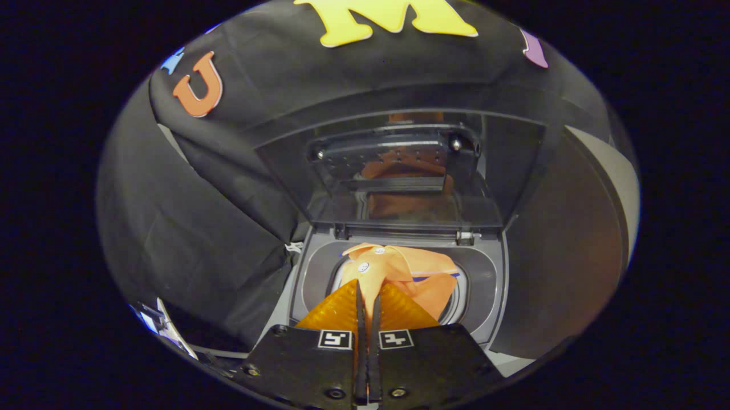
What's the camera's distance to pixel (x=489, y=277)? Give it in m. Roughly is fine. 0.22 meters
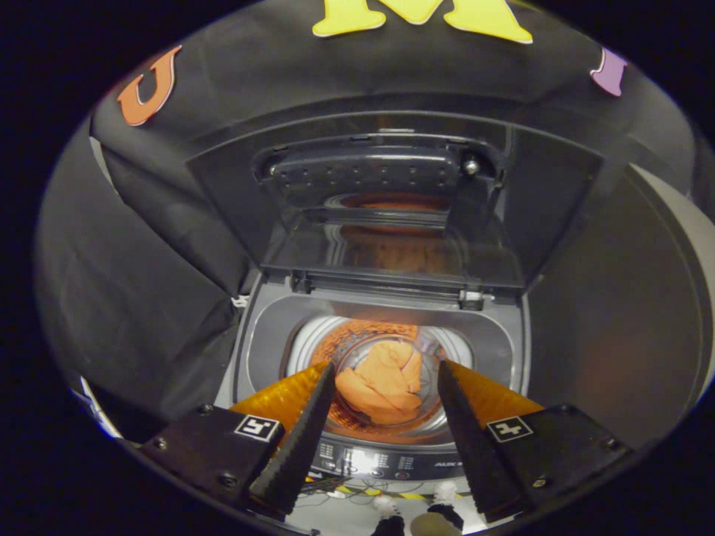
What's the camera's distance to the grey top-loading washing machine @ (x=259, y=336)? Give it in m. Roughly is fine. 0.29 meters
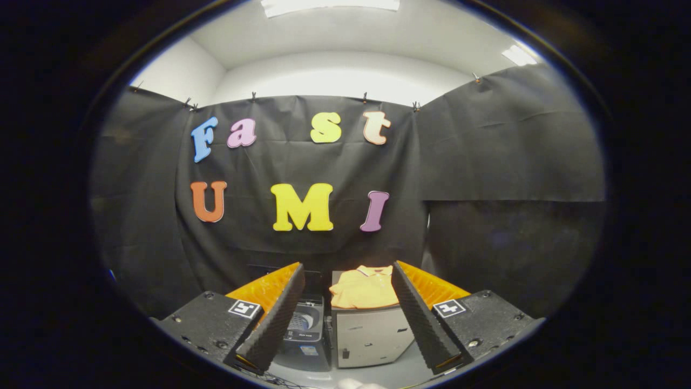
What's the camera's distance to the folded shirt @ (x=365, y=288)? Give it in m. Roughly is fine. 0.56 meters
